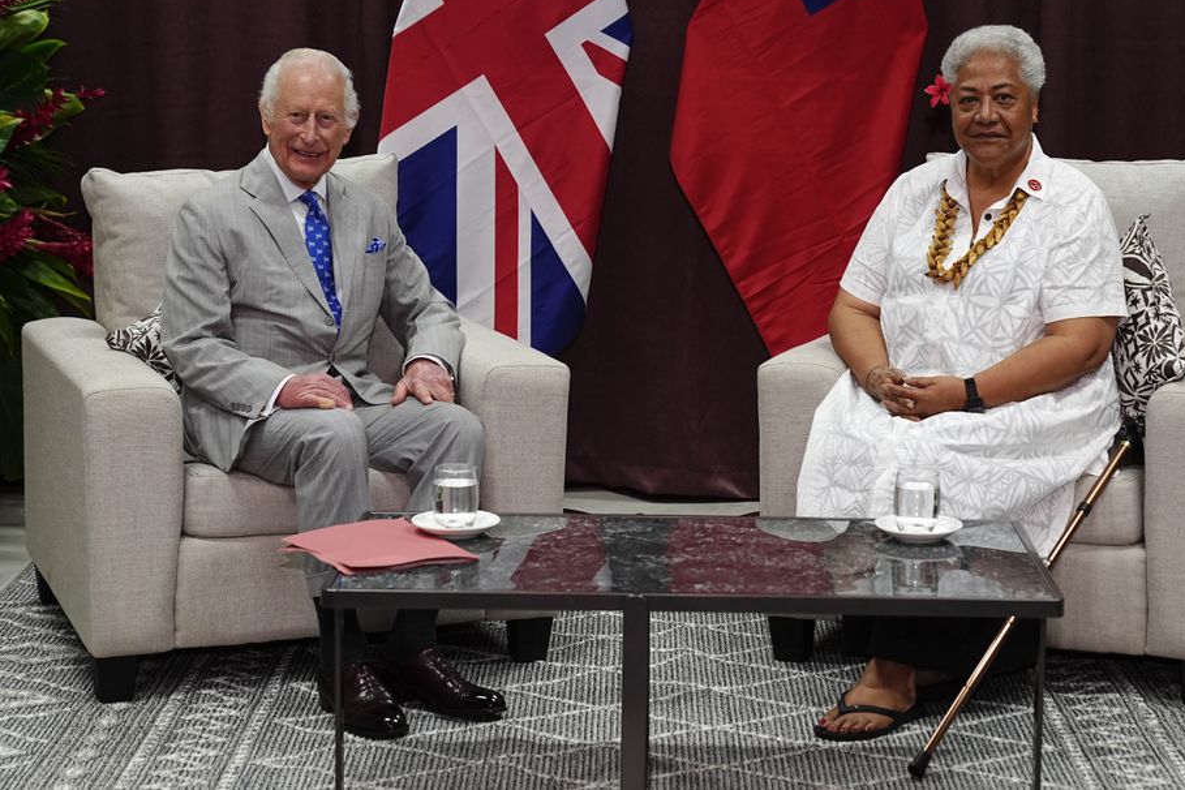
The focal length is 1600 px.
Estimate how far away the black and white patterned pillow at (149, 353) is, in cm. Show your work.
Edge pixels: (156, 308), (179, 393)
Real size ~ 17.1 cm
Size in the image = sqrt((179 - 156)**2 + (393 - 308)**2) = 88 px
Distance = focal length * real size / size in the image = 1600 * 17.1 / 88 = 310.9 cm
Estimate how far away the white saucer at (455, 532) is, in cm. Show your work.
Edge pixels: (411, 523), (500, 520)
Real size ~ 13.3 cm
Size in the image = sqrt((500 - 411)**2 + (523 - 520)**2) = 89 px
Distance = focal length * real size / size in the image = 1600 * 13.3 / 89 = 239.1 cm
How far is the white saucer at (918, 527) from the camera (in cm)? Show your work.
Edge pixels: (873, 524), (963, 525)
Real size ~ 13.5 cm
Size in the image = sqrt((963 - 873)**2 + (525 - 524)**2) = 90 px
Distance = focal length * real size / size in the image = 1600 * 13.5 / 90 = 240.0 cm
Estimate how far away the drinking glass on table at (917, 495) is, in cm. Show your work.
Edge pixels: (915, 463), (915, 518)
Real size ~ 8.4 cm
Size in the image = 518 - 463 = 55 px
Distance = focal length * real size / size in the image = 1600 * 8.4 / 55 = 244.4 cm
